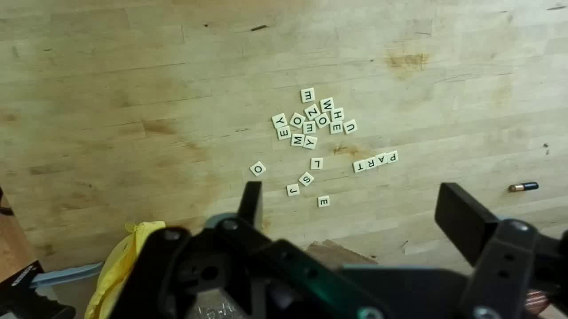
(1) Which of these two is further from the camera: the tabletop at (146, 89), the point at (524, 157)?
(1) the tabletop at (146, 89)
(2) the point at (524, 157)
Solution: 2
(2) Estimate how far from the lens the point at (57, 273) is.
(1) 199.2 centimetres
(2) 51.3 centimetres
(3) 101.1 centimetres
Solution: 2
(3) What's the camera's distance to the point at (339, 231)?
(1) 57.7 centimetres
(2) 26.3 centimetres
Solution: 1
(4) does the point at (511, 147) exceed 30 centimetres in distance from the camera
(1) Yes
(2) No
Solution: 1
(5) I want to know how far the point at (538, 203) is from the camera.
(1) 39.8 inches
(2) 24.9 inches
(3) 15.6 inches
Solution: 2
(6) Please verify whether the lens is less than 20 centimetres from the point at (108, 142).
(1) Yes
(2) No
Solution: 2
